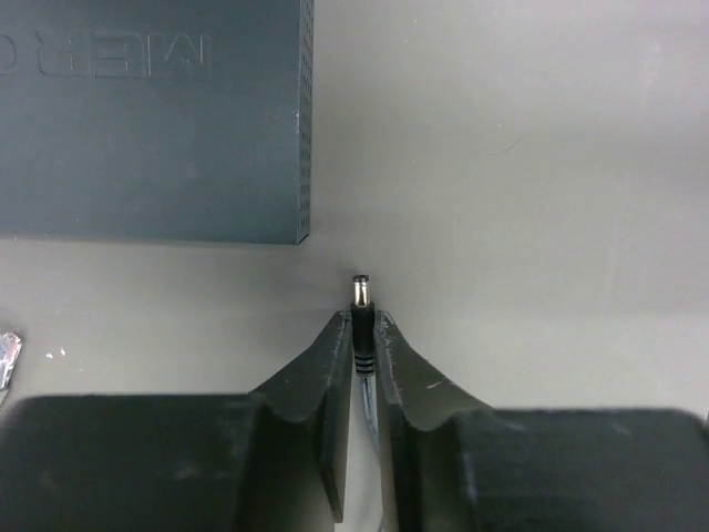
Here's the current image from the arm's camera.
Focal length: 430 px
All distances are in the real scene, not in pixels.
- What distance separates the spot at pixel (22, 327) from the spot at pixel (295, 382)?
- The actual distance between the spot at pixel (22, 327) and the spot at pixel (295, 382) is close to 12.6 centimeters.
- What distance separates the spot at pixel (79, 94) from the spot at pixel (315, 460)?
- The actual distance between the spot at pixel (79, 94) and the spot at pixel (315, 460) is close to 11.2 centimeters.
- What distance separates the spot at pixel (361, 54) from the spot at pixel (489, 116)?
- The actual distance between the spot at pixel (361, 54) and the spot at pixel (489, 116) is close to 4.4 centimeters.
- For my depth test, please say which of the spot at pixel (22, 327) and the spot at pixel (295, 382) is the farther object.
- For the spot at pixel (22, 327) versus the spot at pixel (295, 382), the deeper object is the spot at pixel (22, 327).
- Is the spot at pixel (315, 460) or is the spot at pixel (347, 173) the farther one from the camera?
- In terms of distance to the camera, between the spot at pixel (315, 460) and the spot at pixel (347, 173) the larger belongs to the spot at pixel (347, 173).
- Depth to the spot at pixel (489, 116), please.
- Seen from the camera, the spot at pixel (489, 116) lies at a depth of 13.4 centimeters.
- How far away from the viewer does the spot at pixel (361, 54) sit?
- The camera sees the spot at pixel (361, 54) at a depth of 13.2 centimeters.
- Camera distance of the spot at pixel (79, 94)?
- Measured from the camera, the spot at pixel (79, 94) is 11.0 centimeters away.
